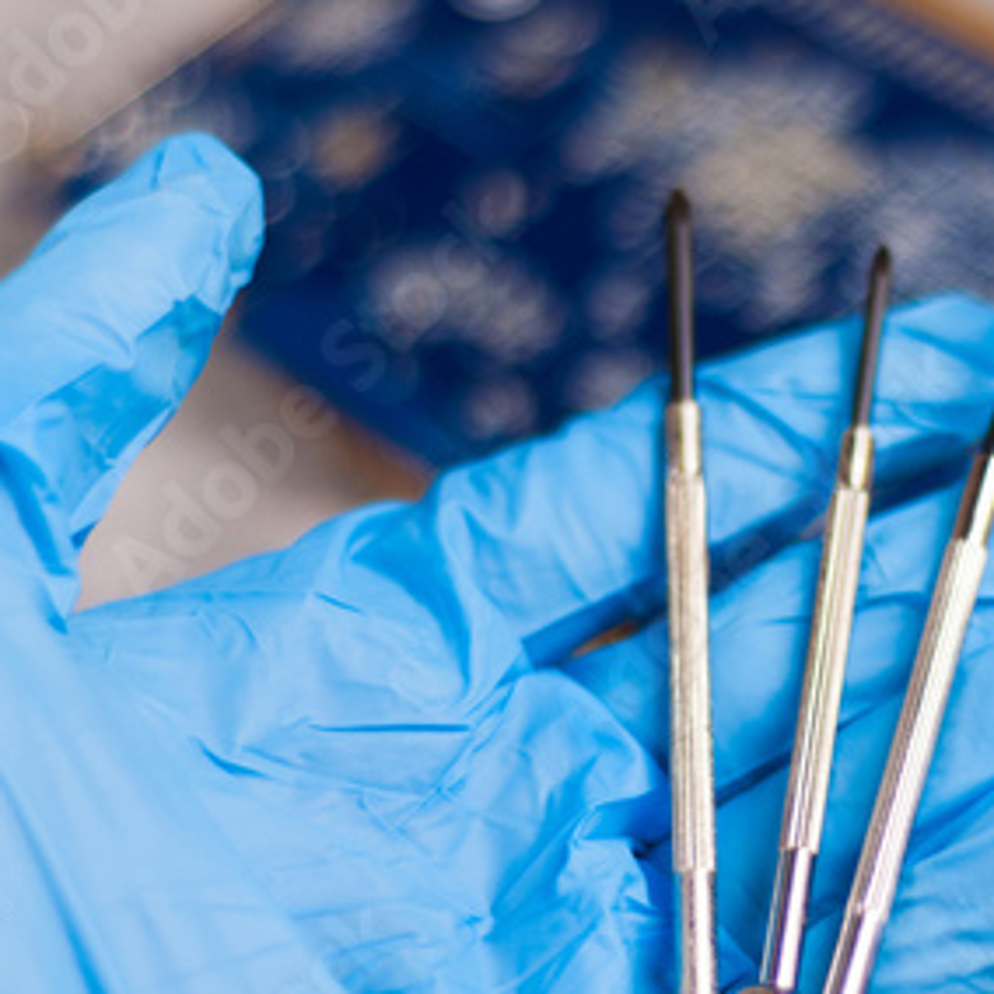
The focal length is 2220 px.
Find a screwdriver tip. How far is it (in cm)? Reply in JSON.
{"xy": [680, 295], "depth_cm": 26.5}
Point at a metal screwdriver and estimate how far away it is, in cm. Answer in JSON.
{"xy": [687, 687], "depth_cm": 24.0}
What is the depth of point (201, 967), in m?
0.224
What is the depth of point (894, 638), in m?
0.259
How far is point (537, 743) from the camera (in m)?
0.253
